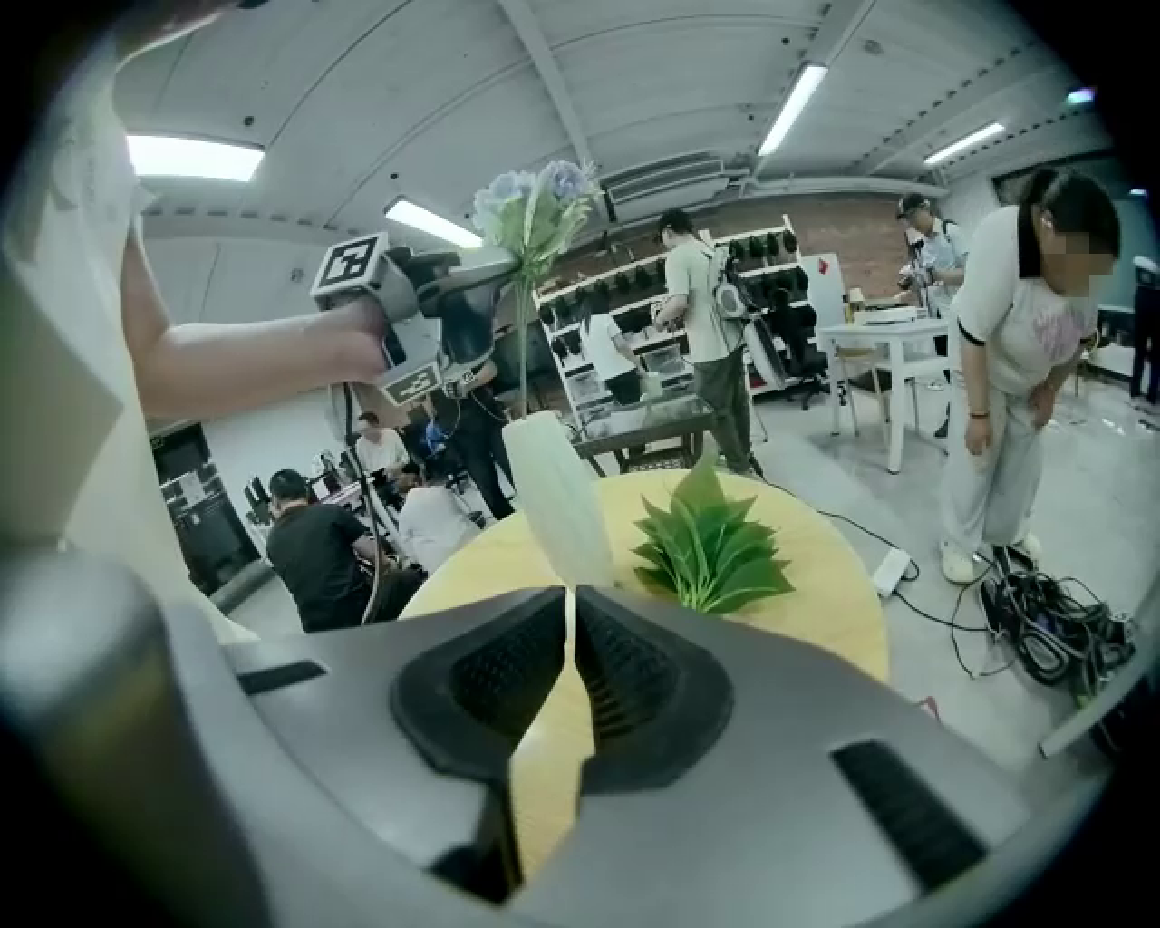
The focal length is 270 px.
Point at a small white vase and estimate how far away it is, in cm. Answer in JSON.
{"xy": [559, 499], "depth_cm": 23.1}
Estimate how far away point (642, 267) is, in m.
2.51
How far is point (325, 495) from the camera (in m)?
1.72
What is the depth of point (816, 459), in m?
1.47
